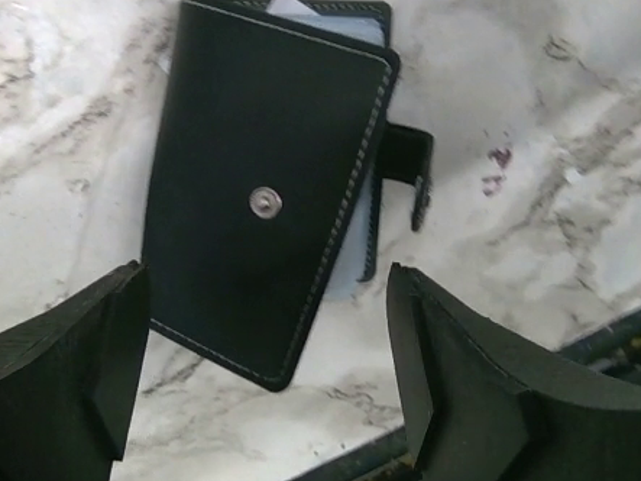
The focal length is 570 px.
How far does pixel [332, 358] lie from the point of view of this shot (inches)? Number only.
9.3
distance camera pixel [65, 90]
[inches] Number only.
7.3
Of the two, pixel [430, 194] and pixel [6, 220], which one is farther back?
pixel [430, 194]
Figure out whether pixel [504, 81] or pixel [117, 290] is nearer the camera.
pixel [117, 290]
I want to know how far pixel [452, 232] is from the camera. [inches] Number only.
9.1
